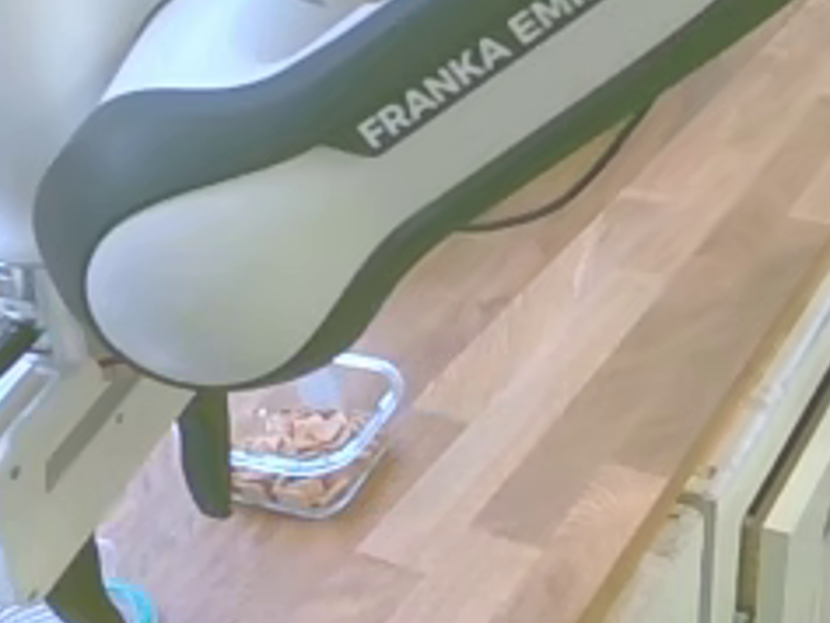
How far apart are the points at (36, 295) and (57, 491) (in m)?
0.080
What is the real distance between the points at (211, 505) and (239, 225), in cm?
34.3
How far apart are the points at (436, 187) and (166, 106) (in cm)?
7.7
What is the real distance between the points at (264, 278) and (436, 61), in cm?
7.6
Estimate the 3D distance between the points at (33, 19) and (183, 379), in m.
0.128
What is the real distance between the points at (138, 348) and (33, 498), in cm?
15.0
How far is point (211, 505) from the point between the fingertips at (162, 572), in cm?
4.1
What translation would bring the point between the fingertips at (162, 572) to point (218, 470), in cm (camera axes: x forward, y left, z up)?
0.8, -2.5, 4.7
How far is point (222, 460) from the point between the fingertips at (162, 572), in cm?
5.9
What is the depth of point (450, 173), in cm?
36.1
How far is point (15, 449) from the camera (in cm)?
49.2
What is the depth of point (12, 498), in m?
0.495
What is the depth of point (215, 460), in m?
0.657
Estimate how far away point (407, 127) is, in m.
0.352
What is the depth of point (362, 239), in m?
0.371
